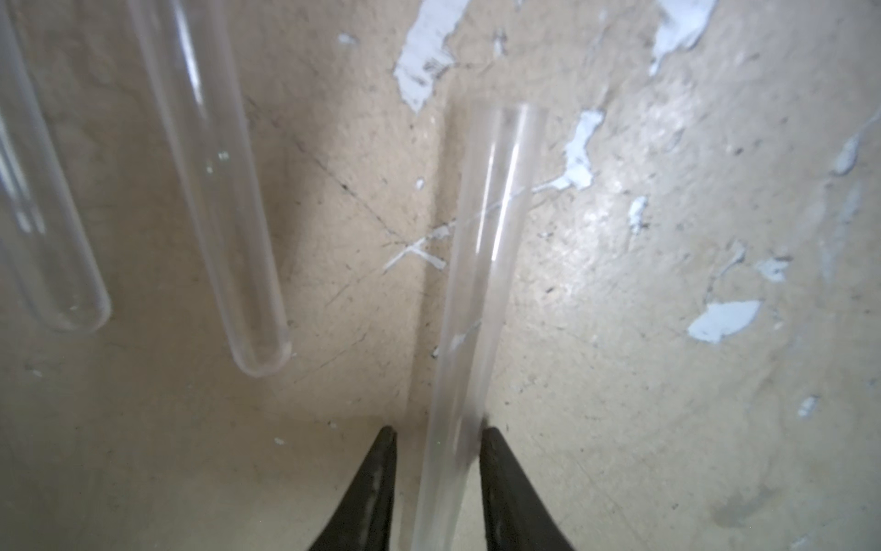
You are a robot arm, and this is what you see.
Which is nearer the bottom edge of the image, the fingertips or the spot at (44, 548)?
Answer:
the spot at (44, 548)
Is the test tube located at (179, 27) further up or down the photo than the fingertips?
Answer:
up
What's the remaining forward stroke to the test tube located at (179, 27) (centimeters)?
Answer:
approx. 1.7 centimeters
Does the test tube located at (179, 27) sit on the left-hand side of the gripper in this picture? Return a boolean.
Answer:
true
